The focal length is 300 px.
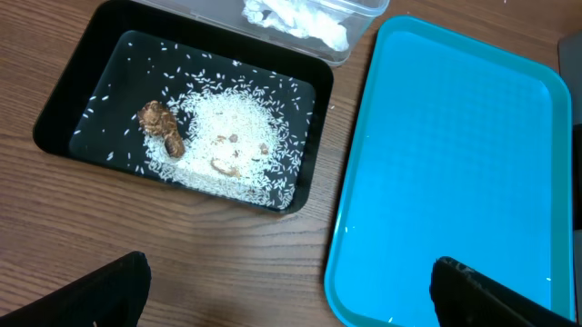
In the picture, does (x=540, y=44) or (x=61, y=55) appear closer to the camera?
(x=61, y=55)

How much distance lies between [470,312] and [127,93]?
36.8 centimetres

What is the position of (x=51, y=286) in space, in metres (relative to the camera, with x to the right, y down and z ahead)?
(-0.230, 0.117, 0.280)

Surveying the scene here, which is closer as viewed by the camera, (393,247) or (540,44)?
(393,247)

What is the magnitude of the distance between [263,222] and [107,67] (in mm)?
252

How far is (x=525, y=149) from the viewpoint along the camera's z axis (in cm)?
40.9

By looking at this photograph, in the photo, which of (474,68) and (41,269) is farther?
(474,68)

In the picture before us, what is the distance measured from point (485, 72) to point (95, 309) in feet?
1.704

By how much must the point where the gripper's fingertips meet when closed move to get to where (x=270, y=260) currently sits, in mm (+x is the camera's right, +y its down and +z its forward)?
(-22, 70, 224)

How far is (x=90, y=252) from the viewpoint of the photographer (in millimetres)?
292

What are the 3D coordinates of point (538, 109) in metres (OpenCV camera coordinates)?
(0.364, -0.081, 0.431)

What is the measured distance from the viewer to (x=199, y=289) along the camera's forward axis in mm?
301

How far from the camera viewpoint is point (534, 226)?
38.1cm

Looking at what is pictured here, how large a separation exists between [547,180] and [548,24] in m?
0.274

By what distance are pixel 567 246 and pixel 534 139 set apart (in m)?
0.147

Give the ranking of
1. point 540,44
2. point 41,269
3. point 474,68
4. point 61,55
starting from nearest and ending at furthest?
point 41,269
point 61,55
point 474,68
point 540,44

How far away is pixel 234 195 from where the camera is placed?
325mm

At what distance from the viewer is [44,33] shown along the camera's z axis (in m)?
0.338

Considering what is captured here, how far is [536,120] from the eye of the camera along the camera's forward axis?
16.74 inches

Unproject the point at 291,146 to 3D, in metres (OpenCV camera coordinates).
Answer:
(0.000, -0.021, 0.351)

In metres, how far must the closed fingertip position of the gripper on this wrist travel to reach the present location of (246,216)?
0.237

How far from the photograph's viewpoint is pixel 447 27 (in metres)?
0.443

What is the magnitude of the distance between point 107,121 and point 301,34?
0.248m

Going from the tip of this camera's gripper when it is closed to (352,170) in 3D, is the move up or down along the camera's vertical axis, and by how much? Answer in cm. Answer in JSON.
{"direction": "up", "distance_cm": 2.6}

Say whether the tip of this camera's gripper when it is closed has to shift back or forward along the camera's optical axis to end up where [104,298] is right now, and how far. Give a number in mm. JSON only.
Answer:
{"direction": "back", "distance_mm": 22}

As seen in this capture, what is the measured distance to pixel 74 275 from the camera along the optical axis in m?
0.285

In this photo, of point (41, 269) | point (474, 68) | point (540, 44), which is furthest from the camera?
point (540, 44)
